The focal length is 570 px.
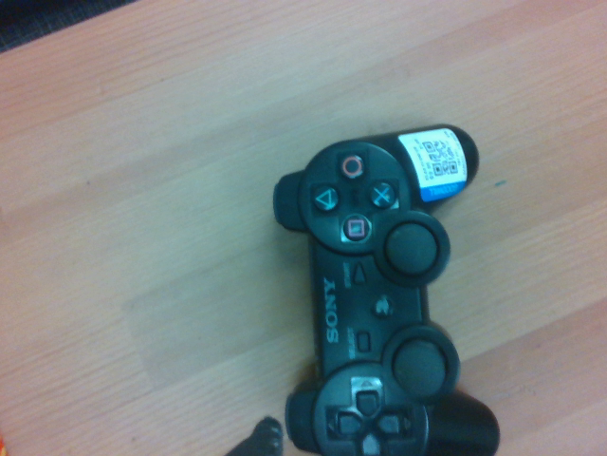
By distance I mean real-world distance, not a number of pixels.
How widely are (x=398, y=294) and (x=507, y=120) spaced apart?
4.34 inches

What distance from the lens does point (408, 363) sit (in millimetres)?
216

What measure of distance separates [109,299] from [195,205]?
5.7cm

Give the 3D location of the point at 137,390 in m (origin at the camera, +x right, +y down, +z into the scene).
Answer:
(-0.075, 0.075, 0.258)

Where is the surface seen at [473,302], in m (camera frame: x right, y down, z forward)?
(0.078, 0.038, 0.269)

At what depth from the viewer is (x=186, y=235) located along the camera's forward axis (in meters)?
0.265

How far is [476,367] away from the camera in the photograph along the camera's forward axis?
267 mm

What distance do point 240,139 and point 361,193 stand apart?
73mm

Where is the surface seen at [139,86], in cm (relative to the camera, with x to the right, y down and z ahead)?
(-7.6, -6.2, 26.8)

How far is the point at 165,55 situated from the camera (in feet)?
0.883

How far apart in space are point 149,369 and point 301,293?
2.98 inches

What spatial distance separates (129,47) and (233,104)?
54mm

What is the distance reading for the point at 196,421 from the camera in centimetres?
25.8

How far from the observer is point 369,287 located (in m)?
0.227

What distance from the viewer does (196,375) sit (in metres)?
0.260

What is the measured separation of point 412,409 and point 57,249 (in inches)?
6.62

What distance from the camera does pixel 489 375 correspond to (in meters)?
0.267

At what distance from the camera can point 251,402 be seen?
0.260m
